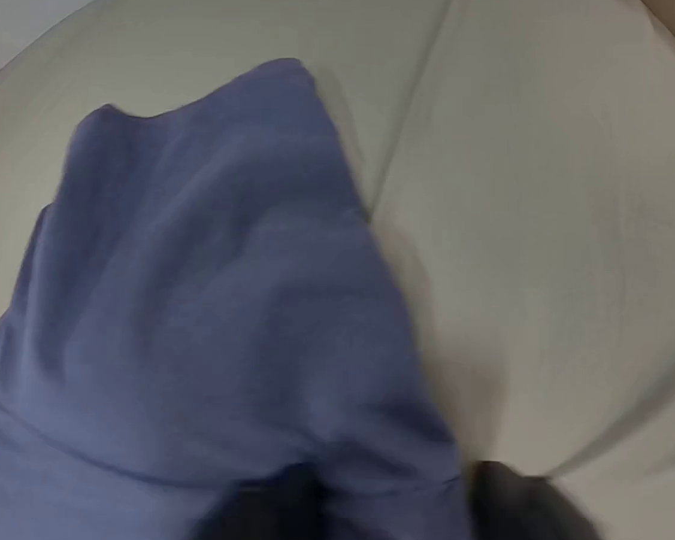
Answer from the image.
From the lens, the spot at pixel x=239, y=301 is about 4.4 inches away.
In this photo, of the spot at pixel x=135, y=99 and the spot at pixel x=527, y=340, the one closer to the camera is the spot at pixel x=527, y=340.
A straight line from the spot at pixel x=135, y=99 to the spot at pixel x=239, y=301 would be 6.5 inches long.
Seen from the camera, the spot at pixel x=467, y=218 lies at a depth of 4.5 inches.
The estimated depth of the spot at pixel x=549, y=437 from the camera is 3.2 inches.
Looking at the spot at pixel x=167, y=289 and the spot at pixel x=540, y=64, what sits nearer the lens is the spot at pixel x=167, y=289.
